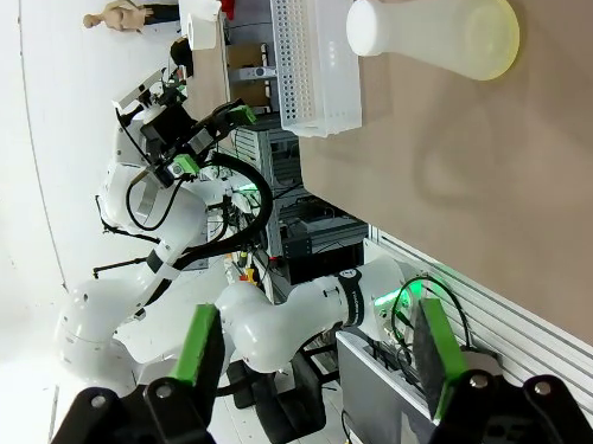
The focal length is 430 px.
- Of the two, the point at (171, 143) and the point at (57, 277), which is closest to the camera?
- the point at (171, 143)
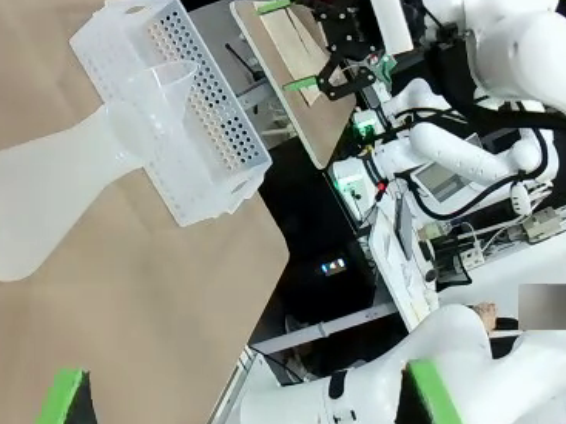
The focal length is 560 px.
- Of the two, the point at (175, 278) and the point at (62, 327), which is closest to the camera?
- the point at (62, 327)
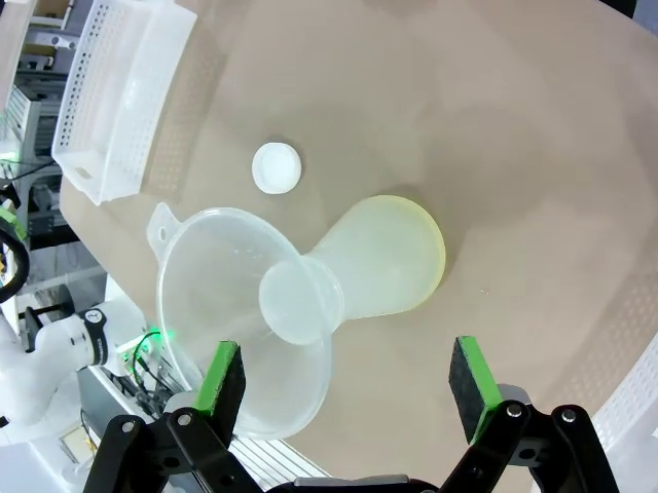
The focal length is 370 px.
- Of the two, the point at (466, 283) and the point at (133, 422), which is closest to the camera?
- the point at (133, 422)
